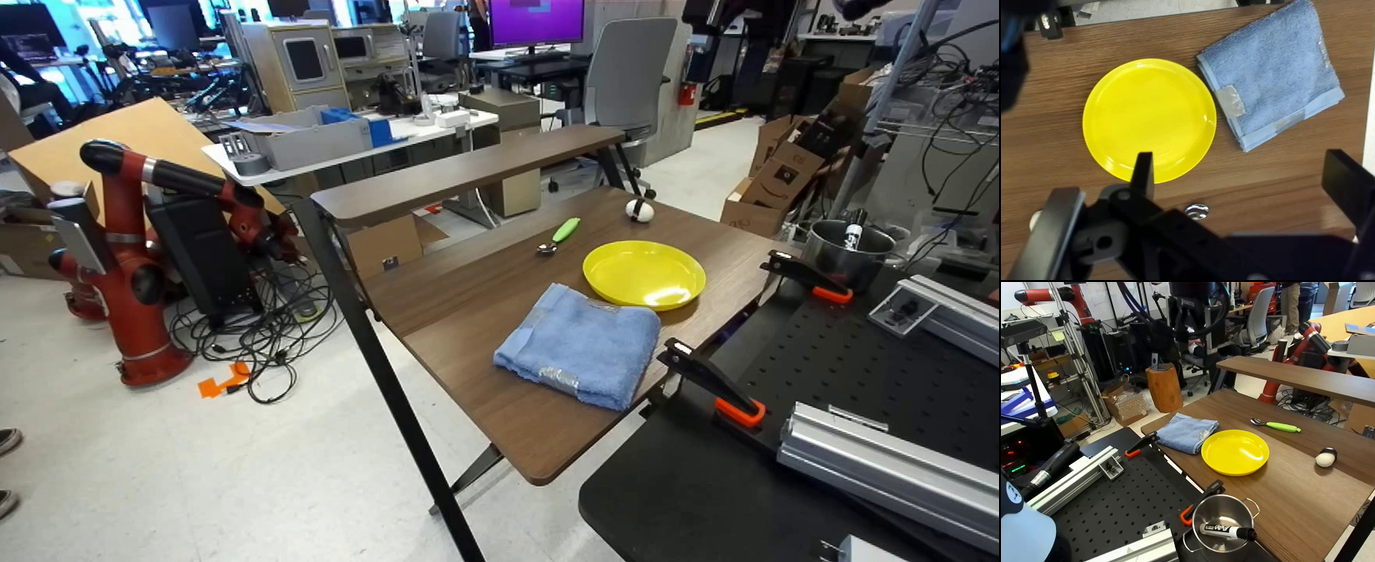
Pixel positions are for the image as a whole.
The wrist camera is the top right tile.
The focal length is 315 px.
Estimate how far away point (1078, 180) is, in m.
0.463
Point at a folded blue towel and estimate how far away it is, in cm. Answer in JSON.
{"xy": [1276, 69], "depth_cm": 43.1}
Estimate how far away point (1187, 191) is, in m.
0.511
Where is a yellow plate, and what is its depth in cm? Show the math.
Pixel: (1148, 117)
Edge pixels: (1082, 115), (1216, 125)
Apparent size = sqrt((1216 - 1082)^2 + (125 - 115)^2) = 134 px
Physical size ≈ 18.6 cm
Depth = focal length * physical size / apparent size = 315 * 18.6 / 134 = 43.7 cm
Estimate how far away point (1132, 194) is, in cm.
11.5
